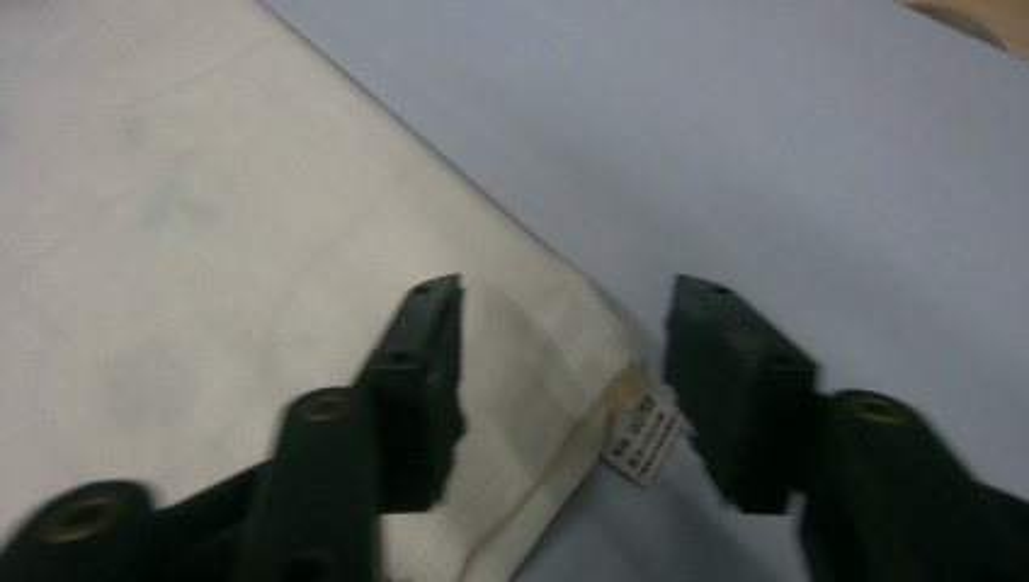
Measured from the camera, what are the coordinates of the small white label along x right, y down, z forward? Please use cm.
(3.0, 3.2, 11.9)
